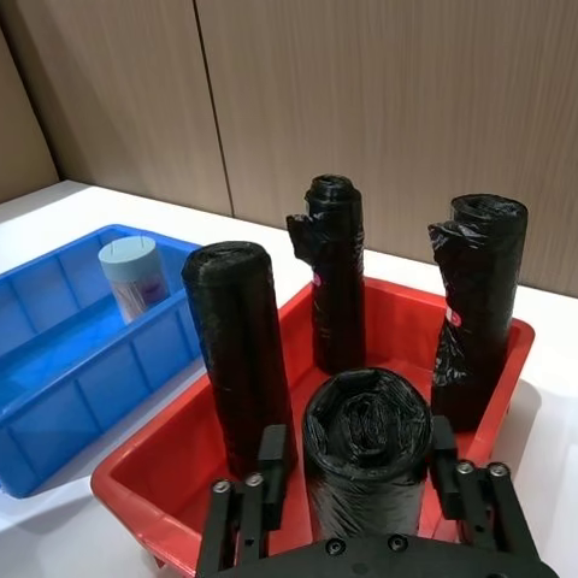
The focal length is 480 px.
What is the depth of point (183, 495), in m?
0.297
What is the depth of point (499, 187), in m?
0.464
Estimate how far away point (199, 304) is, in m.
0.238
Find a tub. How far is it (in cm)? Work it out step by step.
Position in the image: (130, 276)
Opposite edges: (110, 286), (161, 263)
Size in pixels = √((161 − 110)² + (286 − 263)²) = 56 px
Actual size ≈ 4.7 cm
Depth = focal length × actual size / size in pixels = 480 × 4.7 / 56 = 40.3 cm
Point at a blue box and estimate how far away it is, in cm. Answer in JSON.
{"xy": [36, 361], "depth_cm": 42.1}
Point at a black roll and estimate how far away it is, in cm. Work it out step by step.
Position in the image: (367, 448)
Opposite edges: (305, 454), (429, 449)
Size in pixels = √((429 − 305)² + (454 − 449)²) = 124 px
Actual size ≈ 3.8 cm
Depth = focal length × actual size / size in pixels = 480 × 3.8 / 124 = 14.7 cm
